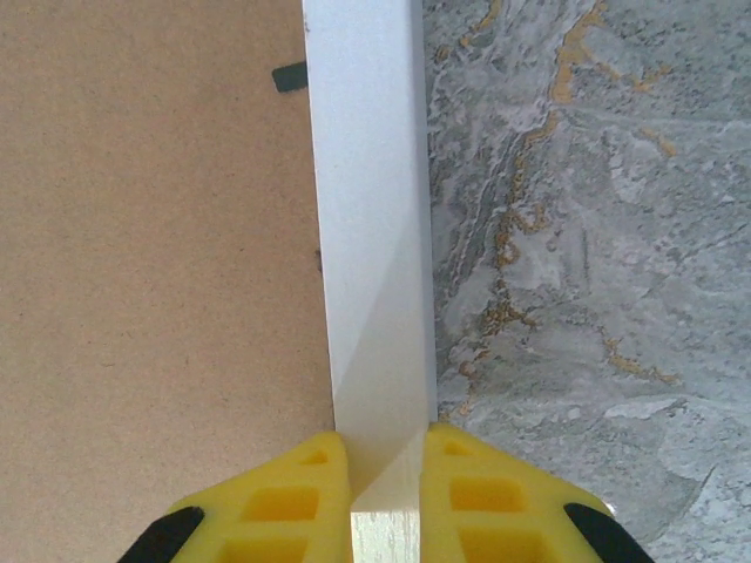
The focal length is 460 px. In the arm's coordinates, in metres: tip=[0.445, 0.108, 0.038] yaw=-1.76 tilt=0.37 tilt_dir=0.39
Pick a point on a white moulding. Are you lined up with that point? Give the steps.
White moulding: at (366, 69)
Where the gripper would land: (382, 455)
Gap right in the picture ≈ -0.001 m
Gap up in the picture ≈ 0.075 m
Picture right, in the arm's axes = (cos(yaw), sin(yaw)) = (cos(-1.76), sin(-1.76)) = (-0.188, -0.982)
Picture up, in the arm's axes = (-sin(yaw), cos(yaw)) = (0.982, -0.188)
Move = gap right * picture right + gap up * picture up = -0.001 * (-0.188, -0.982) + 0.075 * (0.982, -0.188) = (0.074, -0.013) m
New position = tip + move = (0.445, 0.108) + (0.074, -0.013) = (0.519, 0.095) m
Distance to move = sqrt(0.074^2 + (-0.013)^2) = 0.075 m
Lined up (within 0.02 m)? 0.075 >= 0.02, so no
